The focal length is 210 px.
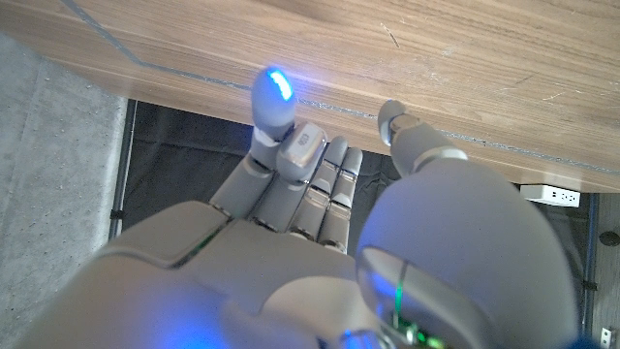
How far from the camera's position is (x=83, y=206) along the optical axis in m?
0.568

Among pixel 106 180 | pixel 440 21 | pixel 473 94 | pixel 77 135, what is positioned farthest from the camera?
pixel 106 180

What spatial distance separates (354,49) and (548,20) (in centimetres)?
16.0

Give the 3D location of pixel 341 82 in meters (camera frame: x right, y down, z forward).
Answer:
(0.041, -0.135, 0.317)

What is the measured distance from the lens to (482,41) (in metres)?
0.201

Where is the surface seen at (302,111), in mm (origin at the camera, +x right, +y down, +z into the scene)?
(-23, -138, 459)

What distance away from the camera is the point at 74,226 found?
55.0cm

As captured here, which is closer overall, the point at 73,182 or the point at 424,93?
the point at 424,93

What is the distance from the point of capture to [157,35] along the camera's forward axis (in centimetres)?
28.6

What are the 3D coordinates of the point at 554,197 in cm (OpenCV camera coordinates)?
(76.0, 4.4, 67.6)

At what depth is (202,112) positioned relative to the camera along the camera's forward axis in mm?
601

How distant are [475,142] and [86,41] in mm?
707

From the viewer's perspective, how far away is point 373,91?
0.324 m

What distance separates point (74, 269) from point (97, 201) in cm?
17.2

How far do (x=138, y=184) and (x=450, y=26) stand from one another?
80.8 cm

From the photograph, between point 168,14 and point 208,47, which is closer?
point 168,14

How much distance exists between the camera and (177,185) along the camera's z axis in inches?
25.89

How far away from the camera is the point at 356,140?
58.3 centimetres

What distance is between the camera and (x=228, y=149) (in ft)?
2.176

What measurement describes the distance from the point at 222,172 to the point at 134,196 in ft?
0.883

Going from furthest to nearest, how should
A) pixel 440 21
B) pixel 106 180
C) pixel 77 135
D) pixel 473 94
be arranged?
pixel 106 180 > pixel 77 135 > pixel 473 94 > pixel 440 21

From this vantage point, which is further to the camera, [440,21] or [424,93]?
[424,93]

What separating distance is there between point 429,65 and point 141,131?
2.501ft
